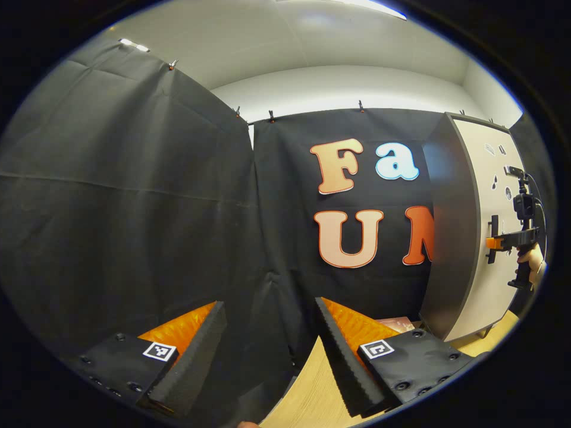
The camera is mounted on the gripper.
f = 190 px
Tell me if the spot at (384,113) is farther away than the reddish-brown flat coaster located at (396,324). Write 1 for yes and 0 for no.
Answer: 1
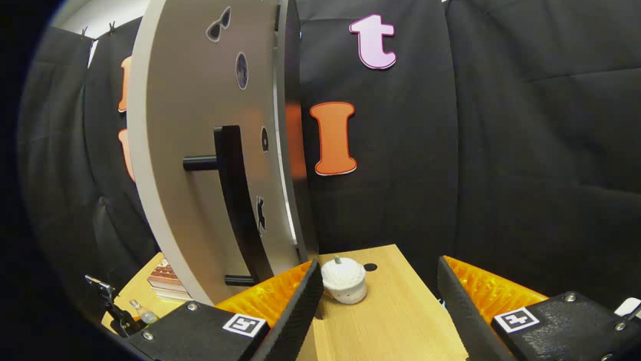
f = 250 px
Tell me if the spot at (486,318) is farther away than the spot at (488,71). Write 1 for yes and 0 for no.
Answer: 0
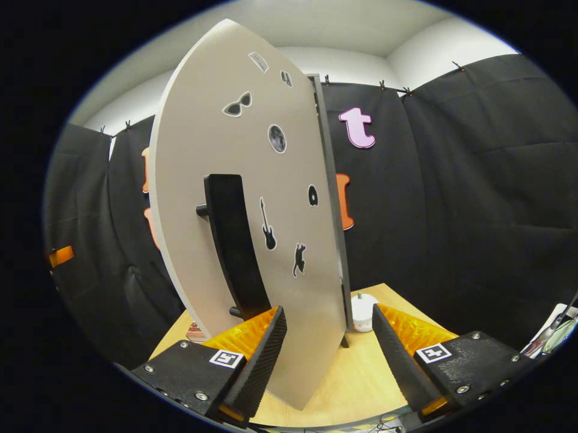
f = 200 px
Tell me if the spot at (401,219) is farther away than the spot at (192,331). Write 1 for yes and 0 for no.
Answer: 1
